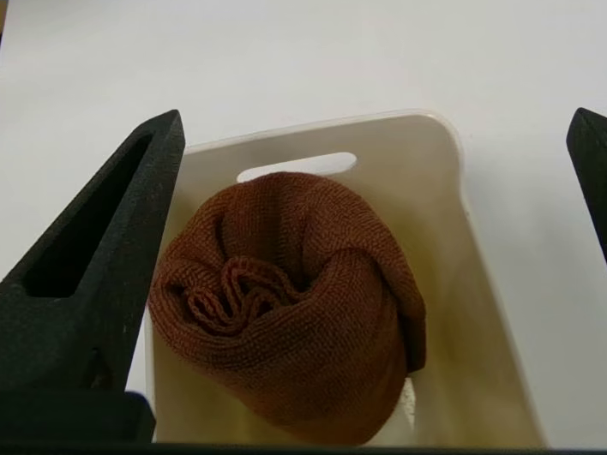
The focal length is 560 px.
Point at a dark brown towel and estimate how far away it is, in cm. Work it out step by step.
Position in the image: (289, 305)
Edge pixels: (233, 393), (369, 207)
Apparent size = √((369 − 233)² + (393 − 207)²) = 230 px
Real size ≈ 6.4 cm
Distance = focal length × real size ÷ apparent size = 560 × 6.4 ÷ 230 = 15.6 cm
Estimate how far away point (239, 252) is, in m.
0.17
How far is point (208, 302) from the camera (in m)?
0.15
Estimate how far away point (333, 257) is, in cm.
15.9
